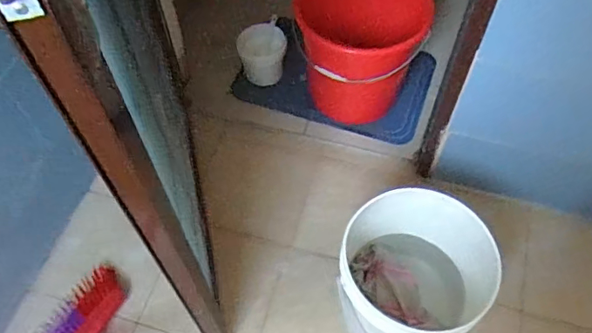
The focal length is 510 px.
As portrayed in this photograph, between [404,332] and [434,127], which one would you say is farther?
[434,127]

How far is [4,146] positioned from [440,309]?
108.2 cm

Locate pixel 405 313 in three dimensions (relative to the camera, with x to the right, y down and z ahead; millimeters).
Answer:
(239, 320, 1113)

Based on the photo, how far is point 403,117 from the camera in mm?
1521

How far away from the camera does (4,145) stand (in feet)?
3.92

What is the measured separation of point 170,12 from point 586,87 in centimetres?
108.0

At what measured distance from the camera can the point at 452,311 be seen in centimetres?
117.9

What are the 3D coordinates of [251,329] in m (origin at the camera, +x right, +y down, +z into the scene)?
(-0.108, 0.398, 1.244)

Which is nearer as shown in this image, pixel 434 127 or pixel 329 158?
pixel 434 127

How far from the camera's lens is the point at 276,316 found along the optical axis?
4.151 ft

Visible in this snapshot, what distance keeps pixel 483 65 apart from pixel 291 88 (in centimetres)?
61.6

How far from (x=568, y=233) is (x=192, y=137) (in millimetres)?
1065

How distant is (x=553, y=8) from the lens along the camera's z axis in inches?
39.65

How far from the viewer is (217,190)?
1.49 m

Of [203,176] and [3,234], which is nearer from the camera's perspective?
[3,234]

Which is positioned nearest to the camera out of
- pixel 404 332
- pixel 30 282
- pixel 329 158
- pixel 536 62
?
pixel 404 332

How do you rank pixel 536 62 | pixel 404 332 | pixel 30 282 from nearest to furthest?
pixel 404 332, pixel 536 62, pixel 30 282

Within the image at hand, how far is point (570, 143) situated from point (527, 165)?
0.11 m

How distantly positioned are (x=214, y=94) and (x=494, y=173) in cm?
84.4

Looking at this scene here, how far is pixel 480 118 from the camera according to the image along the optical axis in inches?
48.74

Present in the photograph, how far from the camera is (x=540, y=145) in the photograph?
1.23m

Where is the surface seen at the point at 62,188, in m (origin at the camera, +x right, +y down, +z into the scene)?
(-0.619, 0.059, 1.361)

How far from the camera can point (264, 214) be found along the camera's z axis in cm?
144.5
